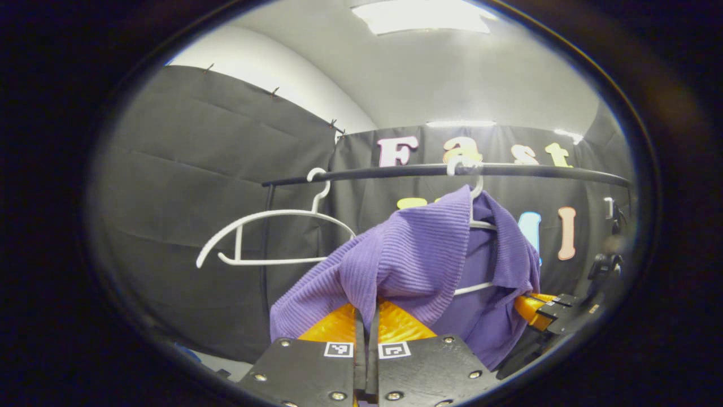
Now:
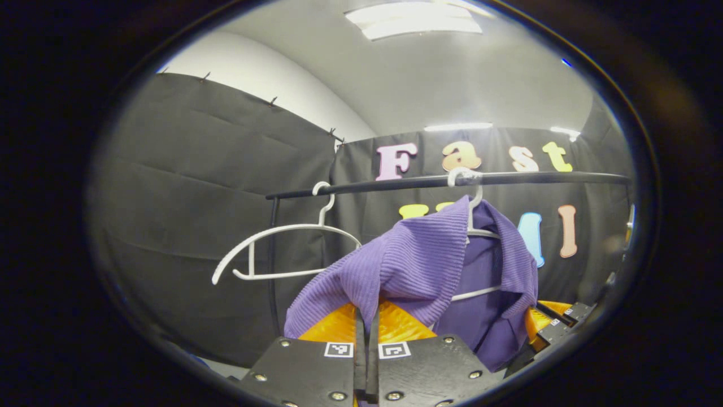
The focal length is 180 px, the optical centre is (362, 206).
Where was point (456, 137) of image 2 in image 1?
[458, 133]
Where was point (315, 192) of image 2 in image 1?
[310, 178]
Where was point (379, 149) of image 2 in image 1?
[380, 141]
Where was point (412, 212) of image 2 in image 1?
[410, 205]
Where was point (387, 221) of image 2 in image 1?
[385, 215]
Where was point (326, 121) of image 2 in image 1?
[327, 113]
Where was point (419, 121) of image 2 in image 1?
[422, 116]
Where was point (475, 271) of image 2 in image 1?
[473, 265]
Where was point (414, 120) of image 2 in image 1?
[416, 114]
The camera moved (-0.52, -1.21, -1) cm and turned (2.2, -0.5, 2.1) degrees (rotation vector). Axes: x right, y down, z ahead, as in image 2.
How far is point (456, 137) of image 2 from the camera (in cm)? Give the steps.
Match in image 1: (458, 133)
Lens distortion: too large to triangulate
Estimated depth ≈ 101.6 cm
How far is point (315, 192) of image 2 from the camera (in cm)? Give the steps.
Match in image 1: (310, 178)
Lens distortion: small
With the camera's turn undone = (310, 178) rotated by (-2.2, 0.5, -2.1) degrees = (311, 187)
Shift in y = 187 − 192 = -5 px, too small to triangulate
Estimated depth ≈ 34.9 cm
